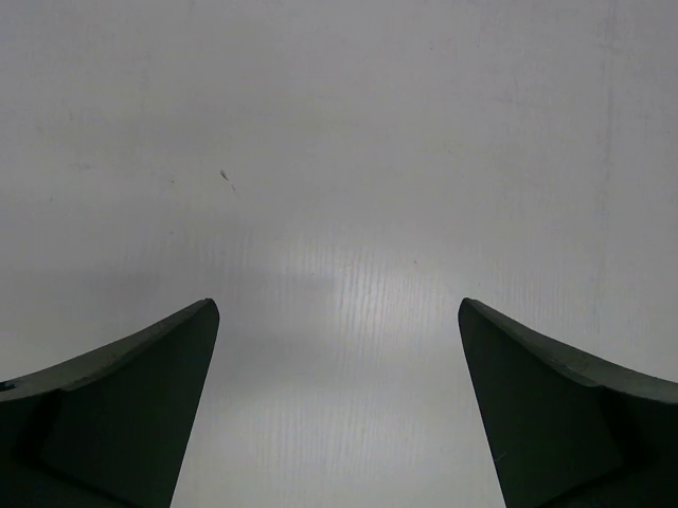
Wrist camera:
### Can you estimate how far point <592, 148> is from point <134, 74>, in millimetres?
344 millimetres.

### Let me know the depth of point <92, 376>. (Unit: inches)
3.2 inches.

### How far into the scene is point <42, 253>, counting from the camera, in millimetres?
250 millimetres.

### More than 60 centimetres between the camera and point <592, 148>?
No.

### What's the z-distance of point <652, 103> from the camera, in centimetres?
34.6 centimetres.

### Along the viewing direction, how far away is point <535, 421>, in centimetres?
9.3 centimetres.

